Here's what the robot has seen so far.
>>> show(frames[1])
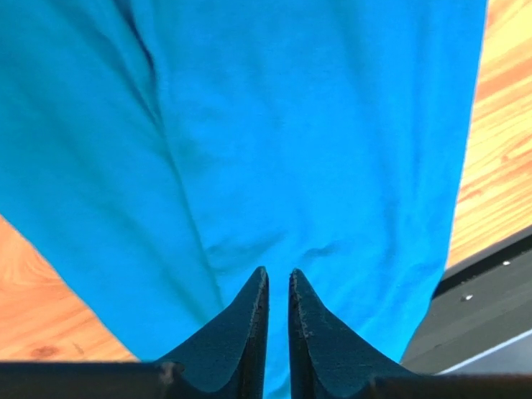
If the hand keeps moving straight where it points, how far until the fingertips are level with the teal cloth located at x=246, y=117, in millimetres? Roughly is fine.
73 millimetres
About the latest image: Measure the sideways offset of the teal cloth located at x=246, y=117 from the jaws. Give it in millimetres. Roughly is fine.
left by 14 millimetres
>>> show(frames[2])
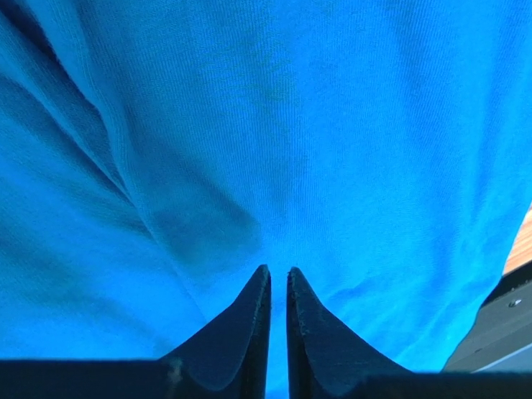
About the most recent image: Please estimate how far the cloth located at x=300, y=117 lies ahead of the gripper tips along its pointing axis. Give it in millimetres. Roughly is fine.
19 millimetres
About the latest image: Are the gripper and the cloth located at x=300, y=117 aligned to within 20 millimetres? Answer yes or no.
no
